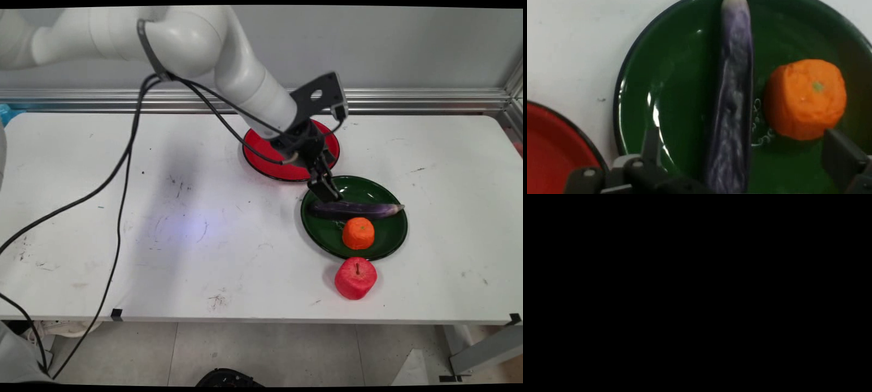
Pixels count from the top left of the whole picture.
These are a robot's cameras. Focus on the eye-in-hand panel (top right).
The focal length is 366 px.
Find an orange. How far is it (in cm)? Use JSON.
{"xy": [805, 99], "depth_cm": 25.8}
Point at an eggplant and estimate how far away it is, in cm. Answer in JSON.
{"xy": [733, 103], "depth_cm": 28.6}
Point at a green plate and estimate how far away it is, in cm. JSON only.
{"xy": [665, 85], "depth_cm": 33.2}
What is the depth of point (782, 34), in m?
0.34
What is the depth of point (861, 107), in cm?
31.2
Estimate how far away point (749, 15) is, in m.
0.32
